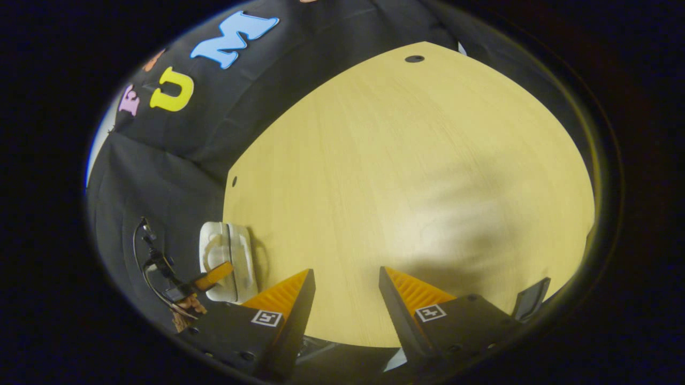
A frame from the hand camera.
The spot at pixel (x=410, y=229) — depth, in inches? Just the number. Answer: 8.9
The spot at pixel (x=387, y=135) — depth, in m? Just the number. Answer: 0.290
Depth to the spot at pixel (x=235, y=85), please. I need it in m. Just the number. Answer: 0.507
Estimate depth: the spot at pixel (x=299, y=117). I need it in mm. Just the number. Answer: 504
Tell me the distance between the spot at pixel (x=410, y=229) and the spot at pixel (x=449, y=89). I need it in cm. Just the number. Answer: 32.5
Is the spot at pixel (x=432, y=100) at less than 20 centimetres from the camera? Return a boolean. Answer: False
